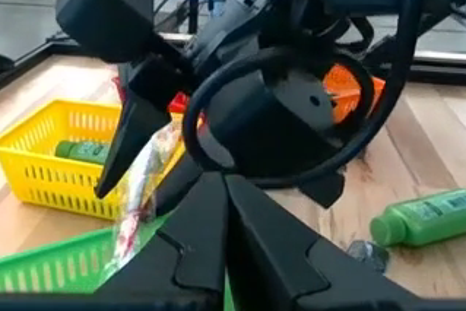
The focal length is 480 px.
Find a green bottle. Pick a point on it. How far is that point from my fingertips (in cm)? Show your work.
Where the fingertips would meet: at (222, 205), depth ~ 11.0 cm
Green bottle: at (436, 218), depth ~ 35.7 cm
Ahead = object depth - fingertip depth = 35.7 - 11.0 = 24.7 cm
Right of the fingertips ~ 18.5 cm
Down from the fingertips ~ 5.4 cm
Straight-line distance = sqrt(ahead**2 + right**2 + down**2) = sqrt(24.7**2 + 18.5**2 + 5.4**2) = 31.3 cm
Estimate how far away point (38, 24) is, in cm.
401.5
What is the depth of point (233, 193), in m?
0.092
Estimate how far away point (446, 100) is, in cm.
64.6
